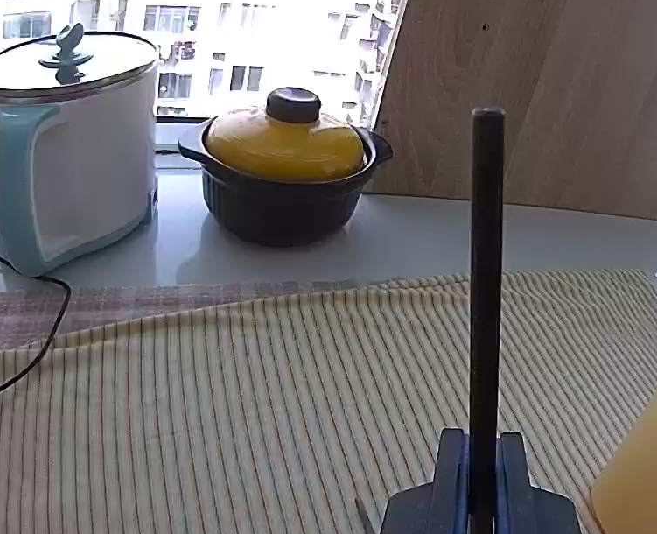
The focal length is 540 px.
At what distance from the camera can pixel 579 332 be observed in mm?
449

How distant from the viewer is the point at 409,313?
435 mm

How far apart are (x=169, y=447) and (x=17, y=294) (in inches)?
7.73

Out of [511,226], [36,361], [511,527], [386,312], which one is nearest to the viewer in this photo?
[511,527]

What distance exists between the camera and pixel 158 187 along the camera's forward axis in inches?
21.25

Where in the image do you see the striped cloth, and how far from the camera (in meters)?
(168, 423), 0.320 meters

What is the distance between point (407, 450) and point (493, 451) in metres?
0.244

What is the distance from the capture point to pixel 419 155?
0.579 metres

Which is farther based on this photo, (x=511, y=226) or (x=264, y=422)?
(x=511, y=226)

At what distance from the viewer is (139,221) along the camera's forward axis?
47.3cm

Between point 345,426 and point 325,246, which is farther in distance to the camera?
point 325,246

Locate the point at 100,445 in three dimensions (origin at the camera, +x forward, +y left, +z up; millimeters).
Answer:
(298, 146, -102)

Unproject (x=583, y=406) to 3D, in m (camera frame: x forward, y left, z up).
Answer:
(0.374, -0.195, -0.109)

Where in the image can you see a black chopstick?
(485, 249)

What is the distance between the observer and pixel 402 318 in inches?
16.89

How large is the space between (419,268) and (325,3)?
32.2 centimetres

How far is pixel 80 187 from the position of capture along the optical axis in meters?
0.390

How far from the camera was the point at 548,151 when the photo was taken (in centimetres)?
60.5

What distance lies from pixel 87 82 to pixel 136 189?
4.66 inches
